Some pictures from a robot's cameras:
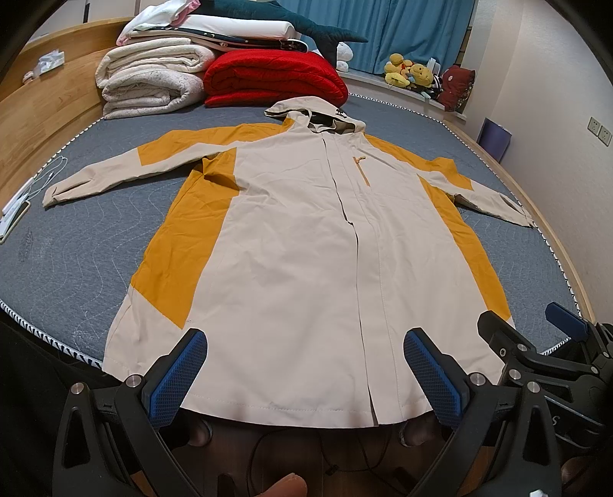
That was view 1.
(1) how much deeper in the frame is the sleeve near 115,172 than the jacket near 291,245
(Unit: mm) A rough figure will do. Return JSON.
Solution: {"answer_mm": 86}
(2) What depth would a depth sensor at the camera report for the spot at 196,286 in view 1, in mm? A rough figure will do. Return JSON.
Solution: {"answer_mm": 276}
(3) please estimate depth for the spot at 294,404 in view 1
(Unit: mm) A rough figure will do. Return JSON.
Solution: {"answer_mm": 207}
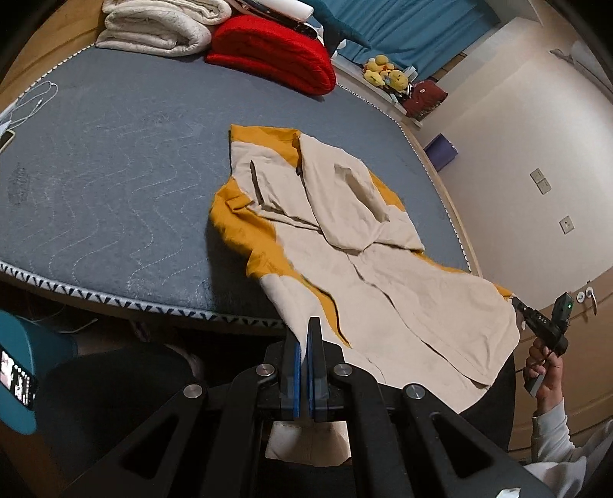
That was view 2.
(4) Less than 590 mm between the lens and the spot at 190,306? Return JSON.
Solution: {"answer": true}
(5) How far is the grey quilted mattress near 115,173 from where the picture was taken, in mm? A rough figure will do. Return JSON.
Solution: {"answer_mm": 312}
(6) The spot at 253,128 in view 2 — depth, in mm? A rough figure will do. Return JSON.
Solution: {"answer_mm": 499}
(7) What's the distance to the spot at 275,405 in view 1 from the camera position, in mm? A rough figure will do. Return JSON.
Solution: {"answer_mm": 204}
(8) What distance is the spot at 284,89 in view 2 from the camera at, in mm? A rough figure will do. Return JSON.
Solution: {"answer_mm": 804}
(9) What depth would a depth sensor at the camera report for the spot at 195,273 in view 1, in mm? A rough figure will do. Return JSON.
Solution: {"answer_mm": 287}
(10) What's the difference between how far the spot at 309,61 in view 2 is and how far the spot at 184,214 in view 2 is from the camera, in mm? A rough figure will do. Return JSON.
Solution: {"answer_mm": 344}
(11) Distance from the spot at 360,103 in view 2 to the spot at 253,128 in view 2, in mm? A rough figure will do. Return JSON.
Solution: {"answer_mm": 1150}
